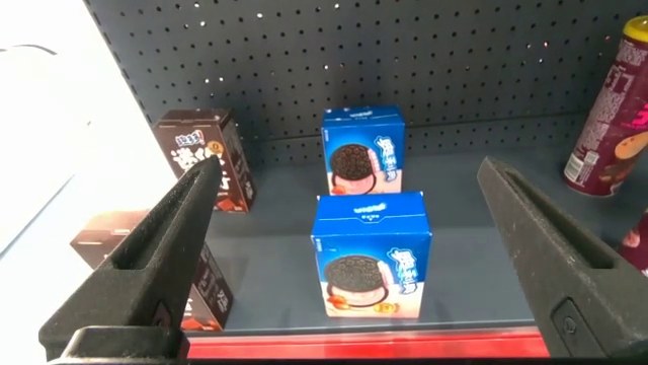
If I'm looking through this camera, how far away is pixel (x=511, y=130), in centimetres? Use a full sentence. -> Relative to the camera, pixel (x=511, y=130) sits at a depth of 53.5 centimetres.
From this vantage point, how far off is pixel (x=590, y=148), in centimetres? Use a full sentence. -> The distance between the lens and pixel (x=590, y=148) is 41.8 centimetres.
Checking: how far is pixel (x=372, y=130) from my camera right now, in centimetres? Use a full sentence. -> From where the picture was taken, pixel (x=372, y=130) is about 39.4 centimetres away.
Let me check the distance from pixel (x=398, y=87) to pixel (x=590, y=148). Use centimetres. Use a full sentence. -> Going straight from pixel (x=398, y=87) to pixel (x=590, y=148) covers 26.1 centimetres.
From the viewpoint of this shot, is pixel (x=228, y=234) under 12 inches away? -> Nope
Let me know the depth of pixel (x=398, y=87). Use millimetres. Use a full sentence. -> The z-distance from the camera to pixel (x=398, y=87) is 496 millimetres.
